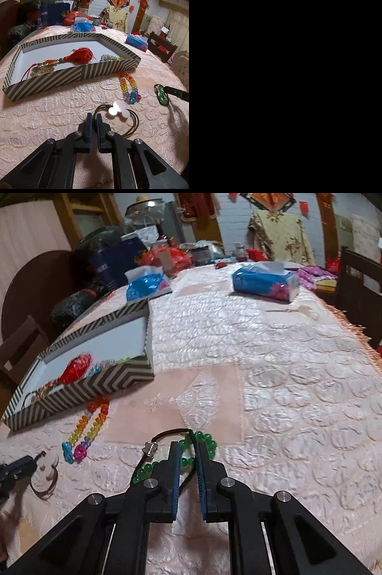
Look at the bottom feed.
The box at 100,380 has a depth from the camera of 19 cm.
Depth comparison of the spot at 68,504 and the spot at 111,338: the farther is the spot at 111,338.
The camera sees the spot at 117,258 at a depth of 69 cm.
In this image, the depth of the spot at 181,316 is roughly 33 cm.
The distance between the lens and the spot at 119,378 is 20 cm.
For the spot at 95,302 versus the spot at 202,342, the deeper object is the spot at 95,302.
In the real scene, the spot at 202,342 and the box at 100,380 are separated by 14 cm, point to point.
